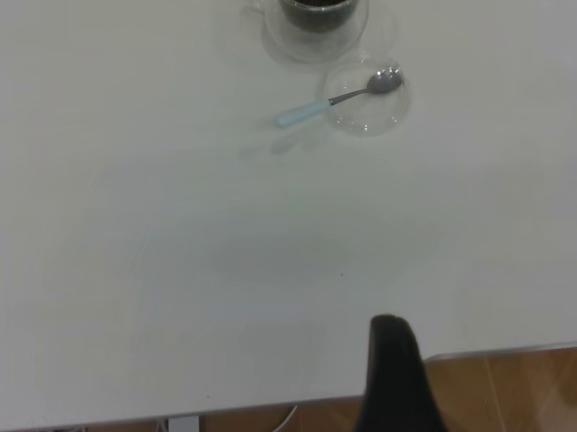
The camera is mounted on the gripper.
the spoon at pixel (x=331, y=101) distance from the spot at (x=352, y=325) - 18.3 in.
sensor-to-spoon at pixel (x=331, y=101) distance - 22.2 in.
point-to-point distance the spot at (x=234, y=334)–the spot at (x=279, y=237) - 3.6 in.
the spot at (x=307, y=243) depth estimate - 19.8 in.
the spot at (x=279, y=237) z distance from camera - 19.9 in.
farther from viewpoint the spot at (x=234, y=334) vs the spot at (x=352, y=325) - The spot at (x=234, y=334).
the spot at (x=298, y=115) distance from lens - 22.0 in.
